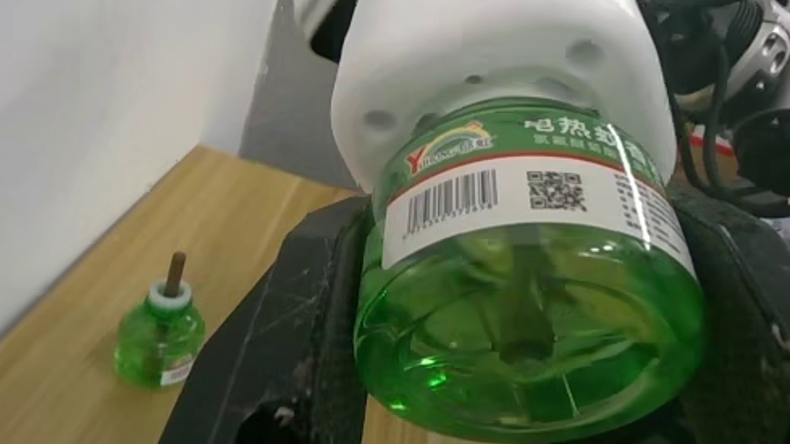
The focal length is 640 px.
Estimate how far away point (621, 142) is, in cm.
7.8
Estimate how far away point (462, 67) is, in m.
0.09
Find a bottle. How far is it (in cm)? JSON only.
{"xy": [532, 222], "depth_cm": 6.3}
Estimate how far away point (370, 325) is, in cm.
6.7
